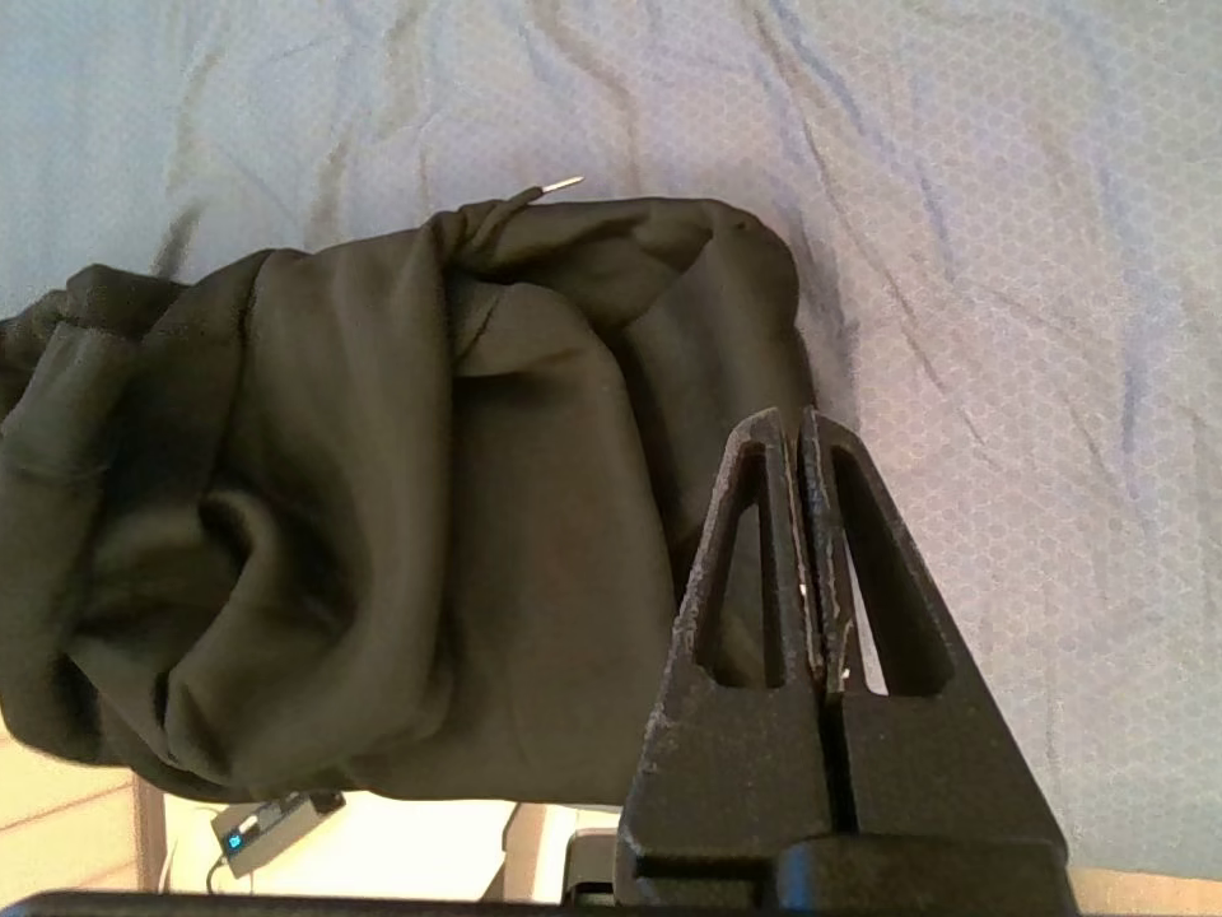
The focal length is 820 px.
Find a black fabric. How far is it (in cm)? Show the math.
Position in the image: (313, 479)
Edge pixels: (352, 787), (358, 242)
Size in the image = √((358 − 352)² + (787 − 242)²) = 545 px
Actual size ≈ 25.9 cm
Distance = focal length × actual size ÷ size in the image = 820 × 25.9 ÷ 545 = 39.0 cm
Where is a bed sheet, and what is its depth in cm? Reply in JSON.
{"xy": [1151, 214], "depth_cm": 32.1}
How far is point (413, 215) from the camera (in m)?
0.434
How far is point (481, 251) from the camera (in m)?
0.367
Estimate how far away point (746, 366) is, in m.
0.338
